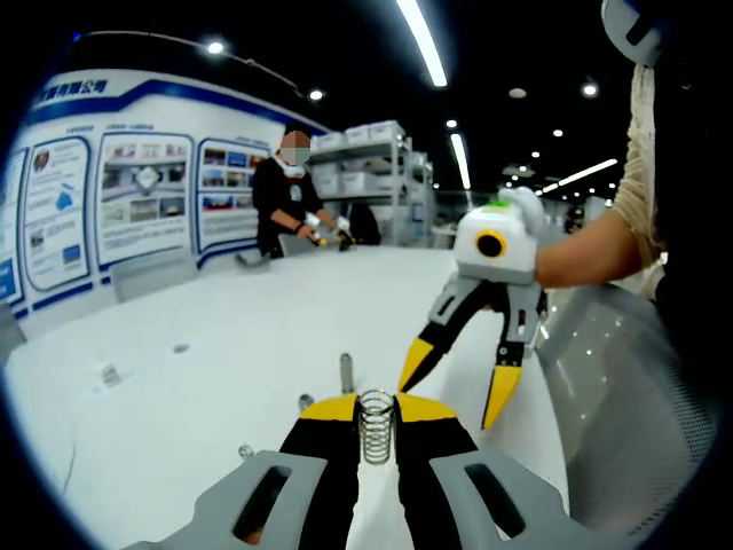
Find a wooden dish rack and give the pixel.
I'd need a view that shows the wooden dish rack, and this one doesn't.
